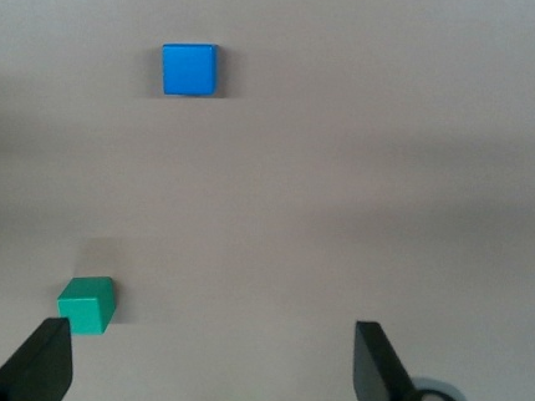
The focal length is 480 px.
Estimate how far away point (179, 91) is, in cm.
48.7
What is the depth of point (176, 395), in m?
0.64
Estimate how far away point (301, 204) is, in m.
0.57
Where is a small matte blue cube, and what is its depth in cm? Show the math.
Location: (189, 62)
Opposite edges: (163, 69), (215, 69)
Span in the image = 215 - 163 = 52 px
Physical span: about 5.2 cm
Depth = focal length * physical span / span in the image = 480 * 5.2 / 52 = 48.0 cm
